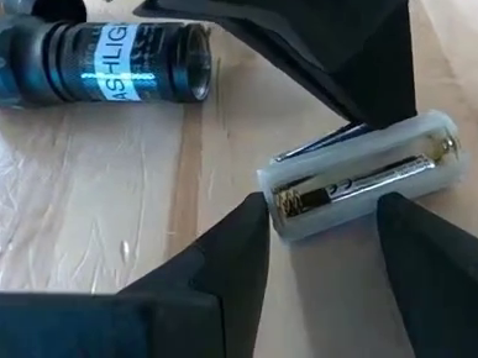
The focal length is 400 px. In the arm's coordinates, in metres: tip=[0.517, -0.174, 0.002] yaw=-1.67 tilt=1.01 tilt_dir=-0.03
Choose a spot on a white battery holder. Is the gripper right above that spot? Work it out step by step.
White battery holder: pixel (372, 180)
Going straight down, the gripper lands at: (324, 208)
Offset right in the picture ≈ 0.014 m
Offset up in the picture ≈ 0.005 m
Picture right, in the arm's axes = (cos(yaw), sin(yaw)) = (cos(-1.67), sin(-1.67)) = (-0.099, -0.995)
Picture up, in the arm's axes = (-sin(yaw), cos(yaw)) = (0.995, -0.099)
Move = offset right × picture right + offset up × picture up = 0.014 × (-0.099, -0.995) + 0.005 × (0.995, -0.099) = (0.004, -0.014) m
New position = tip + move = (0.517, -0.174) + (0.004, -0.014) = (0.521, -0.188) m
Length of the move = √(0.004² + (-0.014)²) = 0.015 m
Lined up (within 0.02 m)? 0.015 < 0.02, so yes
